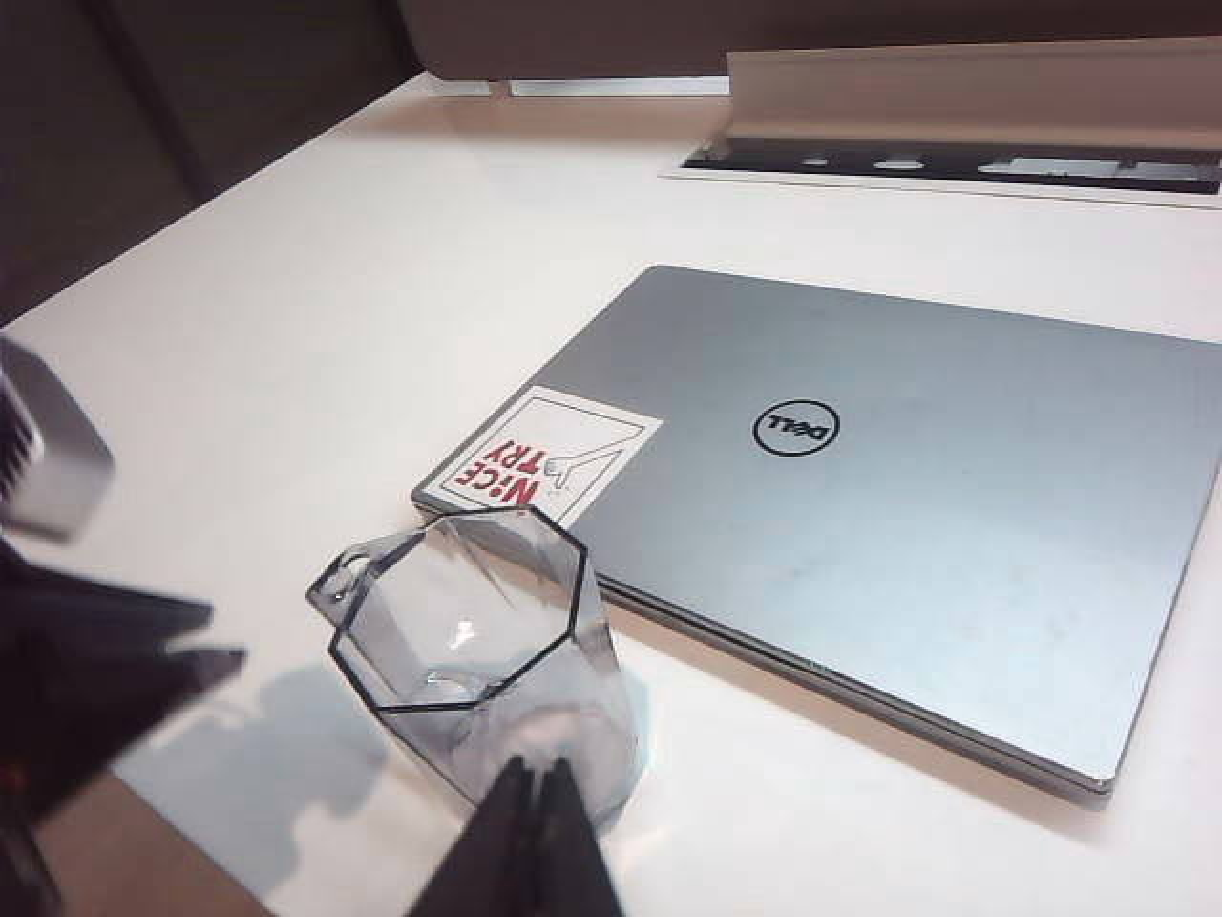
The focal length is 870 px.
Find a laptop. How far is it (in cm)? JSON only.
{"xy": [898, 497], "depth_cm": 36.0}
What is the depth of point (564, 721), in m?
0.260
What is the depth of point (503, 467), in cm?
43.7
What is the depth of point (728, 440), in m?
0.411
